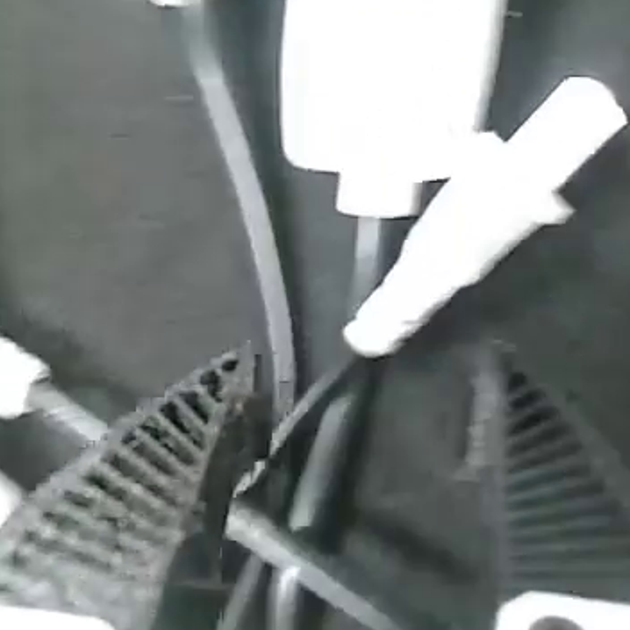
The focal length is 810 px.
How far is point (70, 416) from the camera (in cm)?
15.9
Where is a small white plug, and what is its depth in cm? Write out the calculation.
Pixel: (498, 197)
Endpoints: (379, 284), (616, 104)
Size in the image = sqrt((616 - 379)^2 + (284 - 104)^2) = 298 px
Physical size ≈ 4.7 cm
Distance = focal length * physical size / size in the image = 810 * 4.7 / 298 = 12.8 cm
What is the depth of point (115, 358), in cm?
16.2
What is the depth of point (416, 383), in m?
0.144
